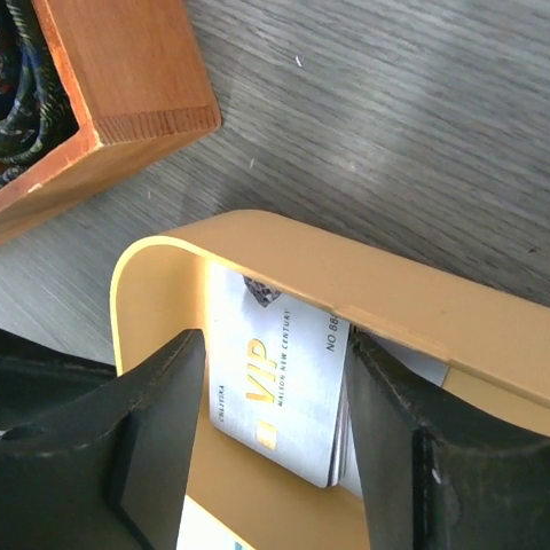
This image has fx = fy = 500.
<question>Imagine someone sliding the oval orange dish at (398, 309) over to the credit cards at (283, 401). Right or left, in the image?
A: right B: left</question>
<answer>B</answer>
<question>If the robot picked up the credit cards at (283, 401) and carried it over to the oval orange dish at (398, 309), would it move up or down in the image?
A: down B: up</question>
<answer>B</answer>
